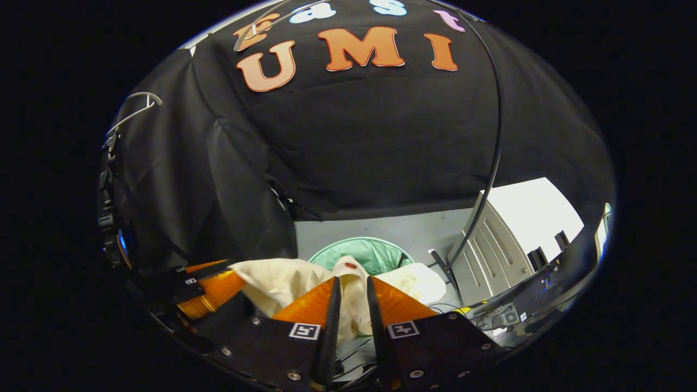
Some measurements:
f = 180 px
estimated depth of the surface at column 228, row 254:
29.3 in
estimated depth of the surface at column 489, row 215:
19.3 in
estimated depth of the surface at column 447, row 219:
43.1 in
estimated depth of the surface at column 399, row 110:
28.0 in
